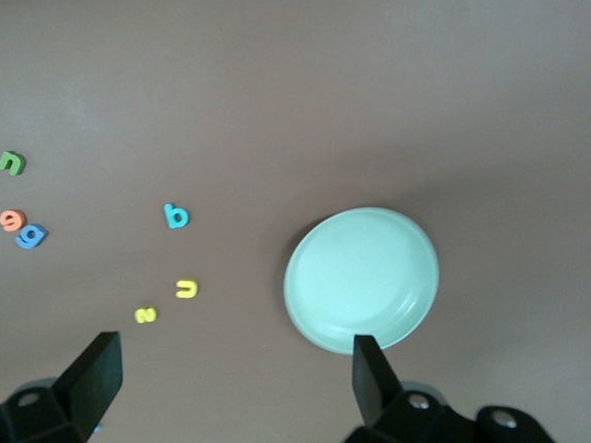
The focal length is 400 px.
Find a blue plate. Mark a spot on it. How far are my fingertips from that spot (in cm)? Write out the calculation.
Where the fingertips would meet: pixel (240, 343), depth ~ 16.4 cm
Blue plate: pixel (362, 274), depth ~ 52.5 cm
Forward = object depth - fingertip depth = 52.5 - 16.4 = 36.1 cm
Right of the fingertips ~ 13.9 cm
Down from the fingertips ~ 3.9 cm
Total distance = sqrt(forward**2 + right**2 + down**2) = sqrt(36.1**2 + 13.9**2 + 3.9**2) = 38.9 cm
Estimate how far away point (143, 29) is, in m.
0.453
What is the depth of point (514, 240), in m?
0.533
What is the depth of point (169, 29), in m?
0.455
